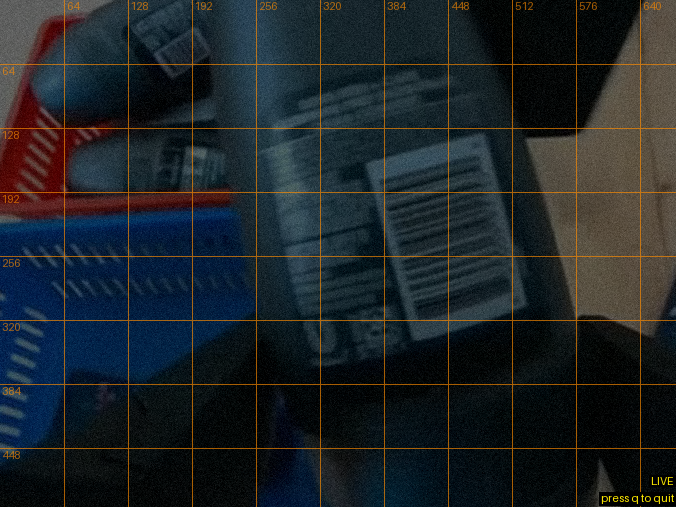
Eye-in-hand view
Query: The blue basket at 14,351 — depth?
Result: 10.2 in.
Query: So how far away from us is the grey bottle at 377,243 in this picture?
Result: 3.1 in.
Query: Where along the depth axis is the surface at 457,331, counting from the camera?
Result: 3.1 in.
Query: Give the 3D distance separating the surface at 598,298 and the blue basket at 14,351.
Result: 9.4 in.
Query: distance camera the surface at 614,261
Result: 10.5 in.
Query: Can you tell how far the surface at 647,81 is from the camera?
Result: 12.5 in.
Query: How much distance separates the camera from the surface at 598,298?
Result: 10.2 in.
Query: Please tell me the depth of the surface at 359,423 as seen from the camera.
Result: 3.1 in.
